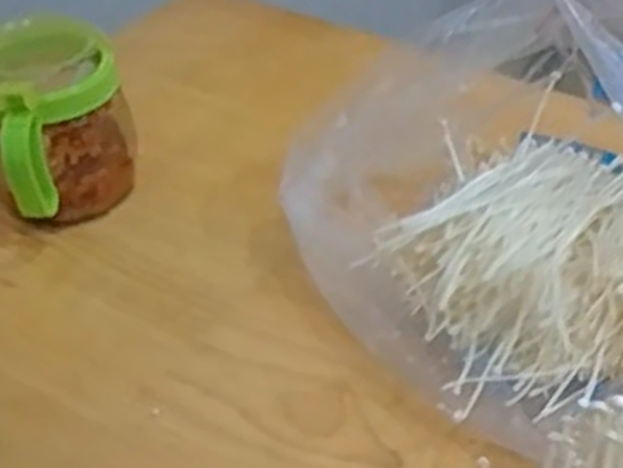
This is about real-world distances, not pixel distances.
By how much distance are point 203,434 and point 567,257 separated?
20.2 centimetres

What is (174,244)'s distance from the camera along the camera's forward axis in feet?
1.971

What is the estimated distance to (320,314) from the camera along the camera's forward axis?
1.802 ft

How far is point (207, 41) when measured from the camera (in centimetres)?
80.5

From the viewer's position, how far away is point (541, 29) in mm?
547

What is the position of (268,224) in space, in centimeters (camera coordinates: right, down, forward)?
(-2.5, -0.6, 60.8)

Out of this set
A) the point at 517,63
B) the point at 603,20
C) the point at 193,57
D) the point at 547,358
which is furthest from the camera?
the point at 193,57

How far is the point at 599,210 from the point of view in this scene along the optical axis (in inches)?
21.05

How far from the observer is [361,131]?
1.855 feet

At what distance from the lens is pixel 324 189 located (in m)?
0.574

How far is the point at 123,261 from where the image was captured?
1.938 ft

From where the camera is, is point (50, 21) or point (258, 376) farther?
point (50, 21)

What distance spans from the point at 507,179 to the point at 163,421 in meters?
0.215

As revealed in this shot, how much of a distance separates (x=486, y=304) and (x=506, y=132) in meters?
0.168

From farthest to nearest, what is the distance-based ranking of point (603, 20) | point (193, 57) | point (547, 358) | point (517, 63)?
point (193, 57), point (517, 63), point (603, 20), point (547, 358)

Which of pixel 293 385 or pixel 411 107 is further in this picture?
pixel 411 107

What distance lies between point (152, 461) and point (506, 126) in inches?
11.71

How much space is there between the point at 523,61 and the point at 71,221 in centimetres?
28.4

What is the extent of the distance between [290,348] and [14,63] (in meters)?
0.232

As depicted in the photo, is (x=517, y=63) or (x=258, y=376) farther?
(x=517, y=63)

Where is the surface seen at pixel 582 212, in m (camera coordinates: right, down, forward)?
(0.147, -0.012, 0.527)

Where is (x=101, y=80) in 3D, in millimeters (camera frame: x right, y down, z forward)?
(-116, -86, 575)

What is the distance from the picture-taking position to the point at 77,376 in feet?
1.671
